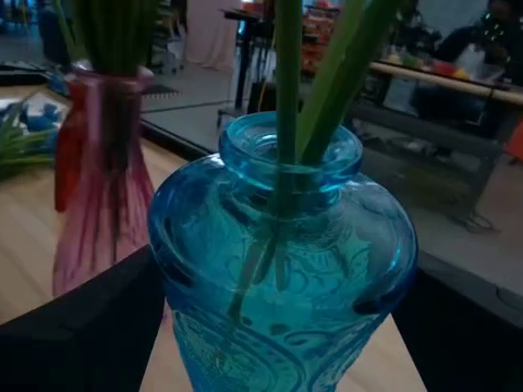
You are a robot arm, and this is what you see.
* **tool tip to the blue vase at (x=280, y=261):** 1.3 in
